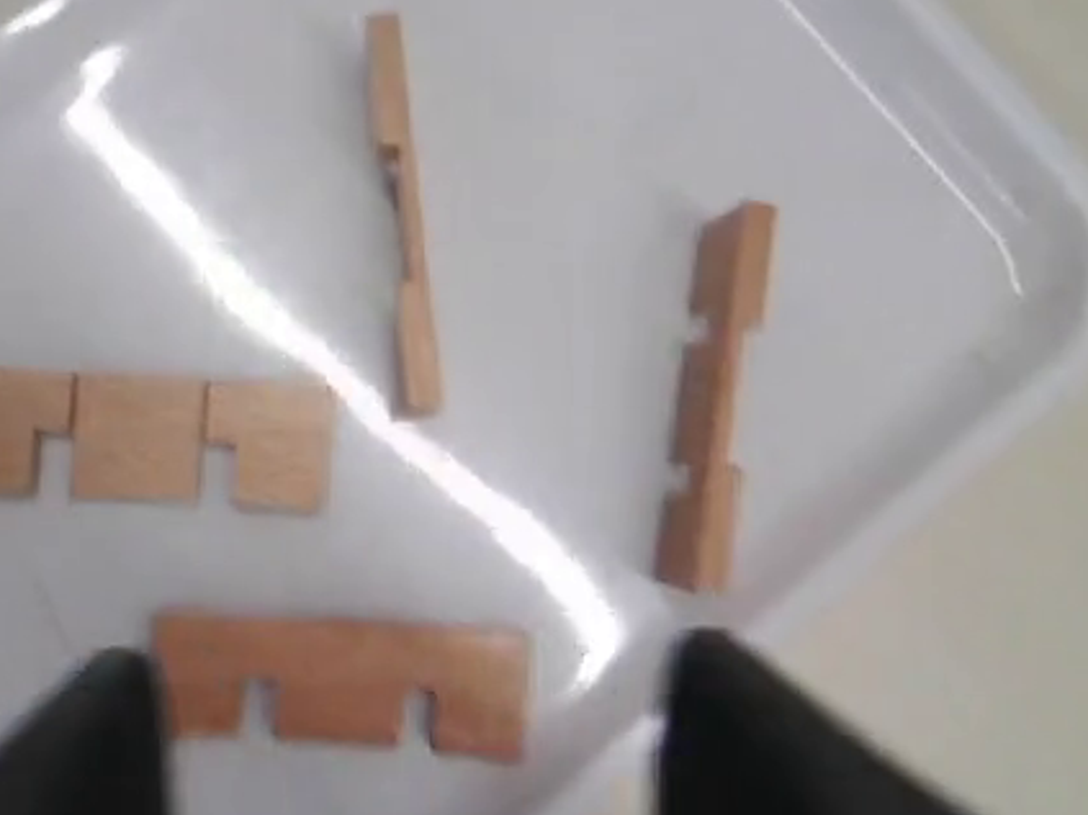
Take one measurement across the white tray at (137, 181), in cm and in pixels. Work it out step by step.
Real size ≈ 18.3 cm
Edge pixels: (34, 3), (651, 693)
Size in pixels = √((651 − 34)² + (693 − 3)²) = 926 px
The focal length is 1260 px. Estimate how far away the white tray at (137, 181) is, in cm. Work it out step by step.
Depth = focal length × real size / size in pixels = 1260 × 18.3 / 926 = 24.9 cm
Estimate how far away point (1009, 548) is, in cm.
26.1
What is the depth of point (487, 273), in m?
0.26
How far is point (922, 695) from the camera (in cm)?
26.0
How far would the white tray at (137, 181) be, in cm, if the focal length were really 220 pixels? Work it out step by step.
Depth = focal length × real size / size in pixels = 220 × 18.3 / 926 = 4.3 cm
